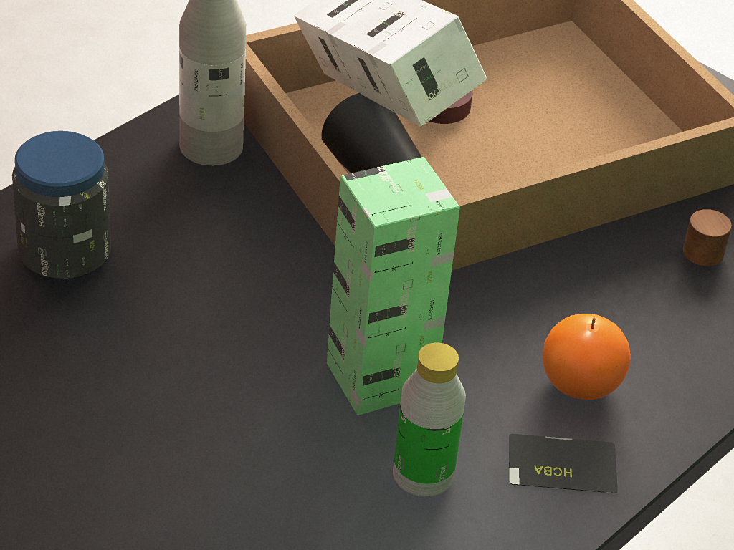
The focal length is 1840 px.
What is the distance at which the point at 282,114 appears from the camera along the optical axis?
5.498ft

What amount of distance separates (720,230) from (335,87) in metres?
0.41

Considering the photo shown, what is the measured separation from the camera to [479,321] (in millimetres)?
1589

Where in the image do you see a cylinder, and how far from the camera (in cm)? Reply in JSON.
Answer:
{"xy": [707, 237], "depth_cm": 164.0}

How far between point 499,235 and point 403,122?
205 millimetres

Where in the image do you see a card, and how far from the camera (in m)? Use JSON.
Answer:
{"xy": [562, 463], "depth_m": 1.471}

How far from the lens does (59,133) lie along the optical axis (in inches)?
61.77

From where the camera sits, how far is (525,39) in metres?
1.90

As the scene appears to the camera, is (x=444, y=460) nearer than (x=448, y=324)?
Yes

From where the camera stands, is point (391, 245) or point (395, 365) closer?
point (391, 245)

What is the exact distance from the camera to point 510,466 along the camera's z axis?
146.5 centimetres

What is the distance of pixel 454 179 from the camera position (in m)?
1.73

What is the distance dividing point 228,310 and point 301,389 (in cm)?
11.1

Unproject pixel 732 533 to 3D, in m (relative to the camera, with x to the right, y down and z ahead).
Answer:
(0.456, 0.322, 2.297)

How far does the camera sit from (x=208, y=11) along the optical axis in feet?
5.31

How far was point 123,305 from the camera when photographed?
1.57m

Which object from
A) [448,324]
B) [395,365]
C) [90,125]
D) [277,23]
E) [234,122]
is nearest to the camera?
[395,365]

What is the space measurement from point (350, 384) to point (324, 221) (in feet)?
0.70

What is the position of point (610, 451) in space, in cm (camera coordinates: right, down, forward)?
(19.6, 14.2, 148.5)
